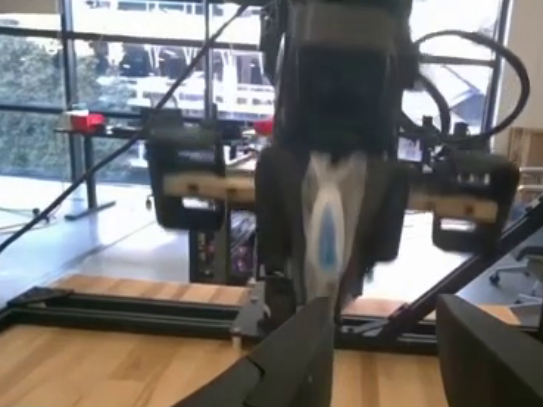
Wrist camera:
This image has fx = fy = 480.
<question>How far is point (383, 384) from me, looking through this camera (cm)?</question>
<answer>about 53.8 cm</answer>
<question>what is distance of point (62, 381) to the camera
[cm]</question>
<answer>about 55.9 cm</answer>
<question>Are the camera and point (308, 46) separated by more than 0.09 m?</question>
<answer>yes</answer>
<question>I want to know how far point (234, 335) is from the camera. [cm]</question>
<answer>about 63.1 cm</answer>
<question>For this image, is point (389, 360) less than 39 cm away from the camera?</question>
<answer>no</answer>
